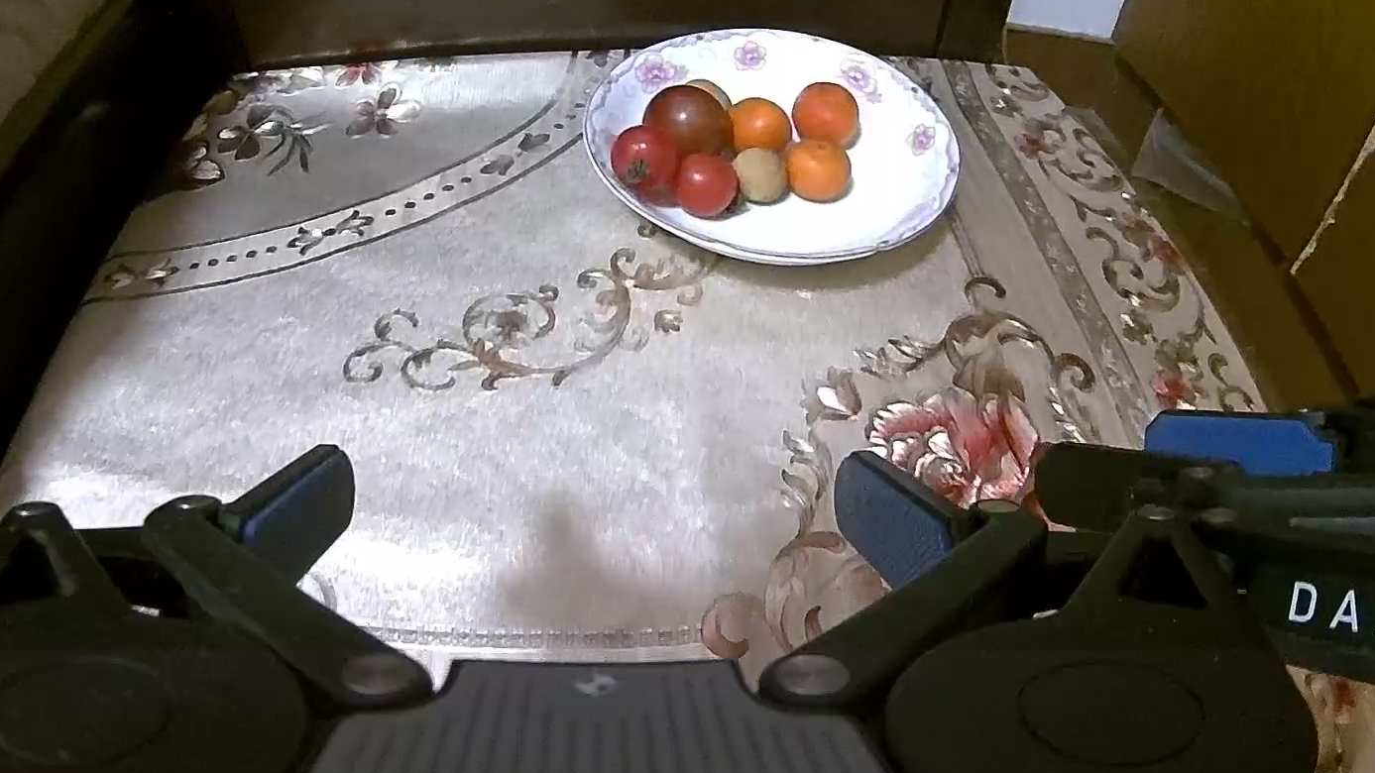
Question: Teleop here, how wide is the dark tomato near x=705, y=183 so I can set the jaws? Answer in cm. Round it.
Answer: ~3 cm

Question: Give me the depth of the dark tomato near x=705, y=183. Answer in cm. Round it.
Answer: ~31 cm

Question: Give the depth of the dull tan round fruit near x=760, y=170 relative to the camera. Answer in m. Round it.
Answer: ~0.32 m

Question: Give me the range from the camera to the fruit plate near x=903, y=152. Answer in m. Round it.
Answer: ~0.34 m

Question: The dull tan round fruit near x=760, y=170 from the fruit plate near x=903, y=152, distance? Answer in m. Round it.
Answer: ~0.08 m

